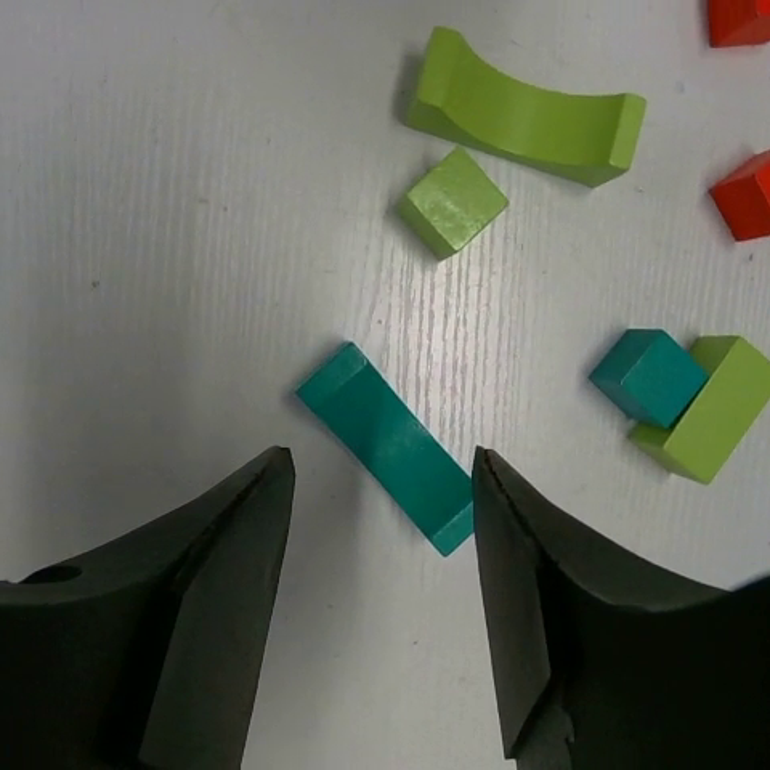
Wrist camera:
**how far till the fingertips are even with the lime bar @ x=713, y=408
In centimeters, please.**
5.6

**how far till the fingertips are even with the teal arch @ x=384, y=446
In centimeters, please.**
4.2

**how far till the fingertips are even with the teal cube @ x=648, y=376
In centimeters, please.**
6.1

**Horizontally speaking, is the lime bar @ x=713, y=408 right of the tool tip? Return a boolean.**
True

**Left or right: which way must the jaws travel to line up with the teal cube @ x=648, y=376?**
right

